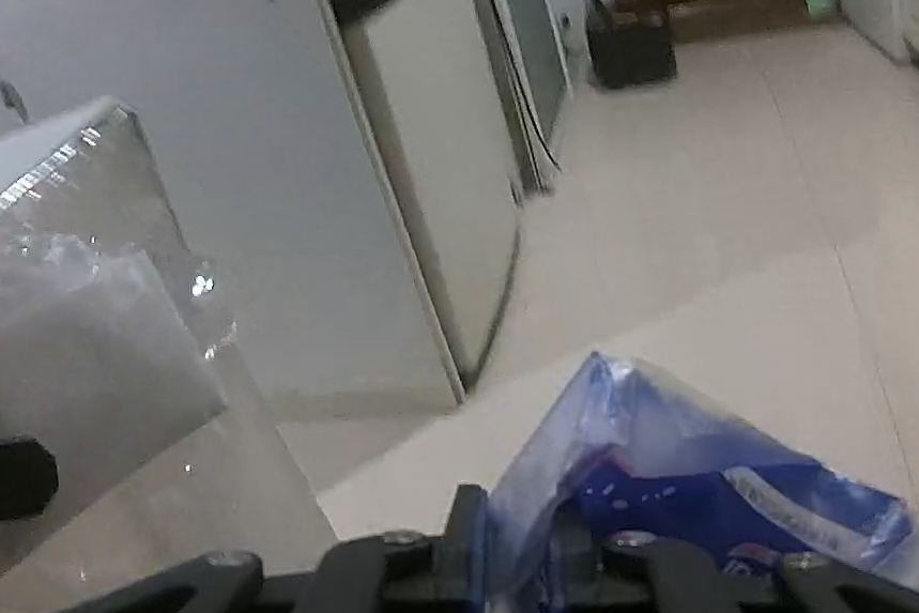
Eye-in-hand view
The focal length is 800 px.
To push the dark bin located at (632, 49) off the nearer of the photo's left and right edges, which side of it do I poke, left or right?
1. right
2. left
2

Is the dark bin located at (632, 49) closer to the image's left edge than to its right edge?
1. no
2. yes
1

